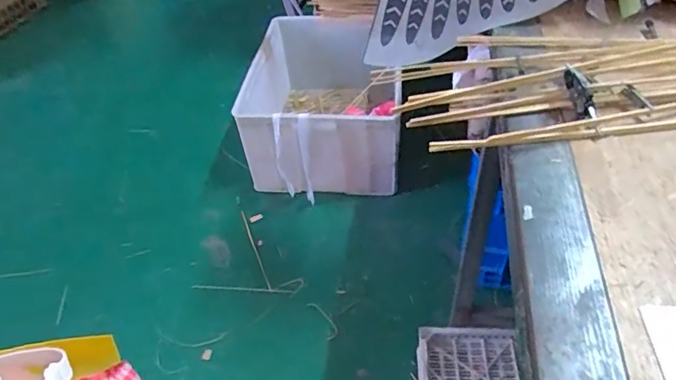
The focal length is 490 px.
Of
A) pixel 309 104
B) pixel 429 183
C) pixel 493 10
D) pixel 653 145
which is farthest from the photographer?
pixel 309 104

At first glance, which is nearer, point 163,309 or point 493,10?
point 493,10

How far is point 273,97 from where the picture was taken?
156.7cm

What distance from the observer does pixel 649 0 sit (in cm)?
60.7

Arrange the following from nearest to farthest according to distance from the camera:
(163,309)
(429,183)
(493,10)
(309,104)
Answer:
(493,10), (163,309), (429,183), (309,104)

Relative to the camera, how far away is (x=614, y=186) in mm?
438

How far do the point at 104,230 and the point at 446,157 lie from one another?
4.044ft

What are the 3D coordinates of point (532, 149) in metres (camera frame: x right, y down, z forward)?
(0.187, -0.039, 0.474)

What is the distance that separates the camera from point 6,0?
1850 mm

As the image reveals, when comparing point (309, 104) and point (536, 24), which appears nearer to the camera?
point (536, 24)

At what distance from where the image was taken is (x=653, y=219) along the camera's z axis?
0.41 m

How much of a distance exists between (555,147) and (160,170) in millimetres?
1459

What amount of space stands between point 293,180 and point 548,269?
1.00 m

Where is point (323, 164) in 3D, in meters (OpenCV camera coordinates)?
(-0.038, -0.066, 1.300)

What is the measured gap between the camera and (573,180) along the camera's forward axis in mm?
444

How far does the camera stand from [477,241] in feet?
2.54

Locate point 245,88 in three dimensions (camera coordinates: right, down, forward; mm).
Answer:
(-252, -276, 1341)

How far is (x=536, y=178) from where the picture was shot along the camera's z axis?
1.478ft

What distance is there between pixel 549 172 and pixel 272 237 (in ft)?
3.20

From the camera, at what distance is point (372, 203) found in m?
1.36

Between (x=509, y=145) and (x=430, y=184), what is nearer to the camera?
(x=509, y=145)

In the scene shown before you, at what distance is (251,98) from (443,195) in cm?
59.6

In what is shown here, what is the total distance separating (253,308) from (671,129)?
89.2 cm
